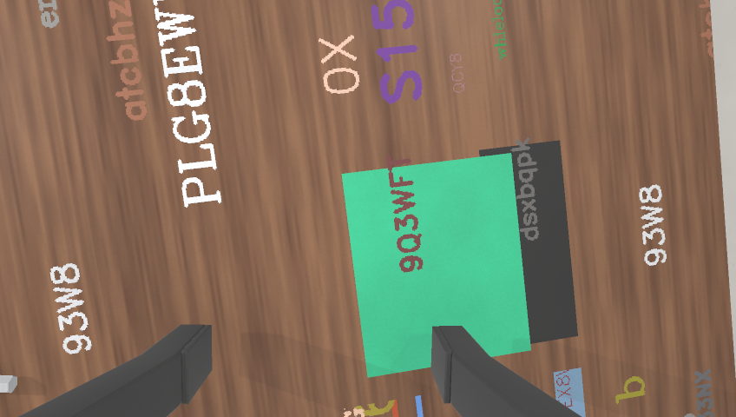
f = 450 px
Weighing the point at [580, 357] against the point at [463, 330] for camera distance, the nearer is the point at [463, 330].
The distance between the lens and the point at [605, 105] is 18.9 cm.
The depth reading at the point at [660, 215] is 19.4 cm.
